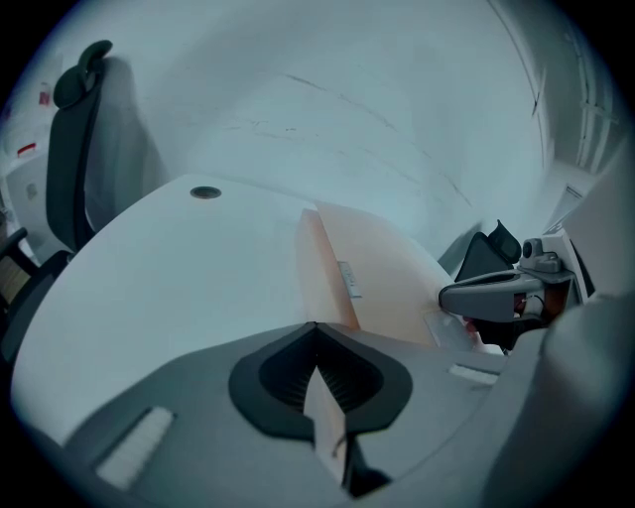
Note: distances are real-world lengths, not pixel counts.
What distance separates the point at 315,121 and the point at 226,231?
1.153 feet

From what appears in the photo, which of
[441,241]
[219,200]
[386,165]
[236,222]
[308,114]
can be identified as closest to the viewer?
[236,222]

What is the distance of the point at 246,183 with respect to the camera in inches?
15.26

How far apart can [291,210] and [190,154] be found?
1.119 feet

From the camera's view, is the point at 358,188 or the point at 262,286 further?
the point at 358,188

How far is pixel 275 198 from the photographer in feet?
1.248

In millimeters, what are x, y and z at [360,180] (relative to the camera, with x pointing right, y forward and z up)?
(138, 441, 224)

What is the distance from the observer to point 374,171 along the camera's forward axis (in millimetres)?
428

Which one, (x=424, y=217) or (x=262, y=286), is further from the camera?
(x=424, y=217)

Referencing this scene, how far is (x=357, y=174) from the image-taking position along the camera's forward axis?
0.428 metres

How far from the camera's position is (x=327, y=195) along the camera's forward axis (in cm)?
45.9

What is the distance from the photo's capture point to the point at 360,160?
1.318 ft

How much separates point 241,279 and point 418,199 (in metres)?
0.647

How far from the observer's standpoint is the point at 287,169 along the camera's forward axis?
38.9cm

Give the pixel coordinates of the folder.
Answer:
[382,282]

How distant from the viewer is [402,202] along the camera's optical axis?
1.681 ft

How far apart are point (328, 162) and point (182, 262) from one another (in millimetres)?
417

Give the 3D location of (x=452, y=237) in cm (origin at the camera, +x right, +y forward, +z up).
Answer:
(79.4, 69.8, 7.5)
